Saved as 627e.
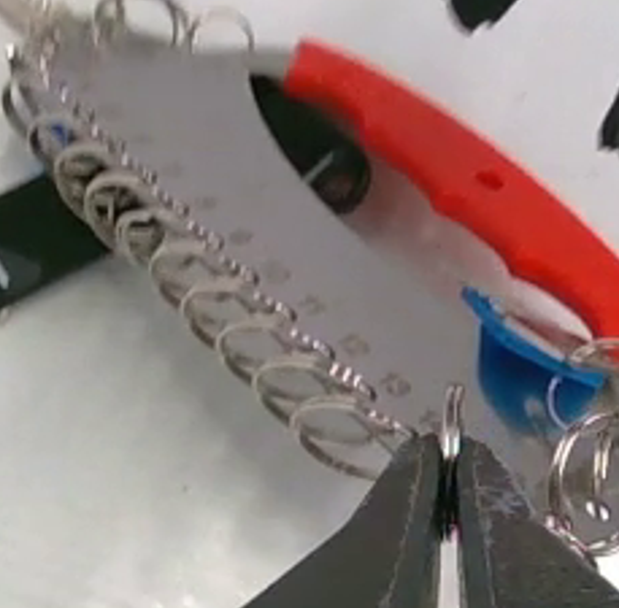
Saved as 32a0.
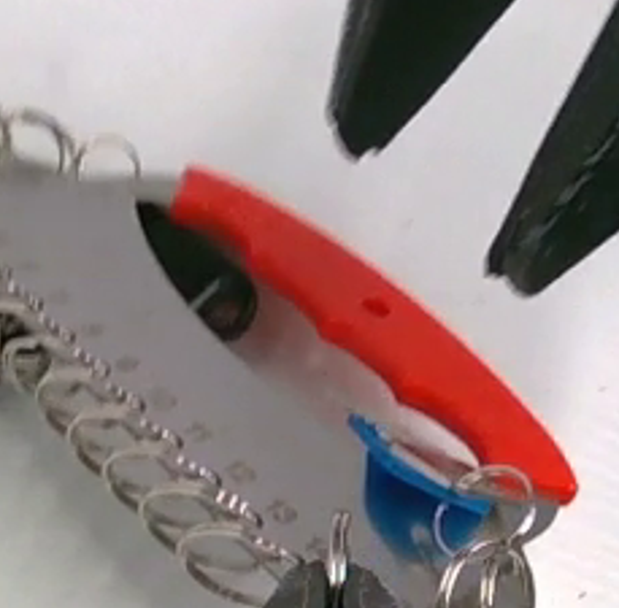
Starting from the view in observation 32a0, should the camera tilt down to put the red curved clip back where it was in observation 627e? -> yes
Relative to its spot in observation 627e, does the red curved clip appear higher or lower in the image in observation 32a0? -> lower
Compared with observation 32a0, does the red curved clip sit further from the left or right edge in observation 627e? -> left
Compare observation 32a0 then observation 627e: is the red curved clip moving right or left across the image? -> right
